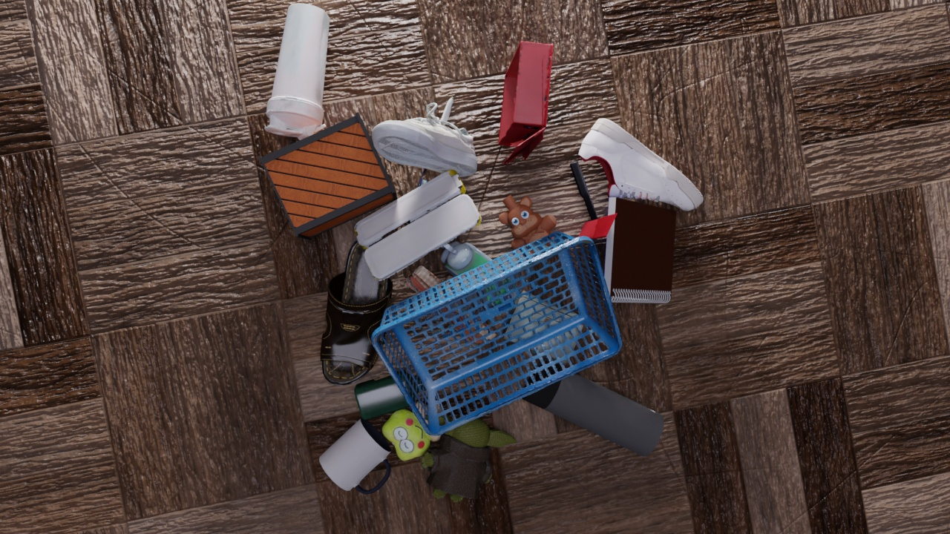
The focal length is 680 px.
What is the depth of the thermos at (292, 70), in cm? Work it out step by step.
Opposite edges: (304, 3), (292, 137)
Real span parallel to the image plane ≈ 23.1 cm
Apparent span = √((304 − 292)² + (137 − 3)²) = 135 px
Distance = focal length × real span / apparent span = 680 × 23.1 / 135 = 116.4 cm
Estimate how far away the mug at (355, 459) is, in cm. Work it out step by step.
Opposite edges: (330, 478), (379, 431)
Real span parallel to the image plane ≈ 11.8 cm
Apparent span = √((379 − 330)² + (478 − 431)²) = 68 px
Distance = focal length × real span / apparent span = 680 × 11.8 / 68 = 118.0 cm
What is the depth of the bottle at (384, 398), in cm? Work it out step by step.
Opposite edges: (357, 404), (401, 391)
Real span parallel to the image plane ≈ 8.0 cm
Apparent span = √((401 − 357)² + (404 − 391)²) = 46 px
Distance = focal length × real span / apparent span = 680 × 8.0 / 46 = 118.3 cm
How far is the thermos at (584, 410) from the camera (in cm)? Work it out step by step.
Opposite edges: (545, 387), (659, 440)
Real span parallel to the image plane ≈ 22.5 cm
Apparent span = √((659 − 545)² + (440 − 387)²) = 126 px
Distance = focal length × real span / apparent span = 680 × 22.5 / 126 = 121.4 cm
